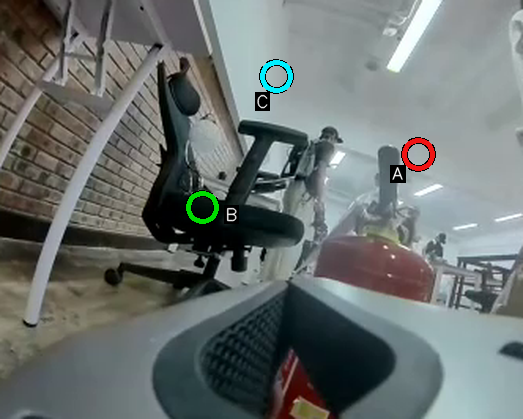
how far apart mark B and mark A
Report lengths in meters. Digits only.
4.70
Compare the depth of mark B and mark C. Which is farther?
mark C
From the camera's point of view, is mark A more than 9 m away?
no
